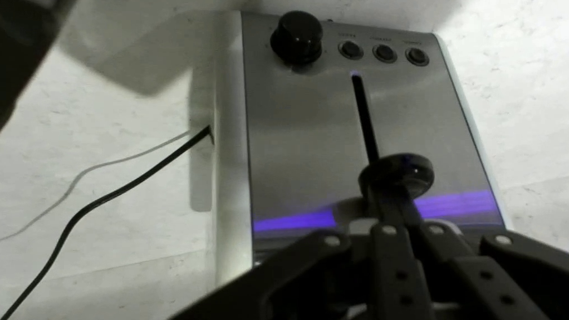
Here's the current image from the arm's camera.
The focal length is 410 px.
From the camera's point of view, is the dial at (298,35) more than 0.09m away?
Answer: yes
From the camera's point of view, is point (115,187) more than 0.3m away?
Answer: yes
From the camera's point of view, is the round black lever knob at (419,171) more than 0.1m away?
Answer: yes
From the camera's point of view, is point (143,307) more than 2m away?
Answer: no
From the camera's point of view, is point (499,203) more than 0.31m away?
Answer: no
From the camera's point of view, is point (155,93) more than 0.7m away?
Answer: no
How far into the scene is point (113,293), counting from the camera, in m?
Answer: 0.66m
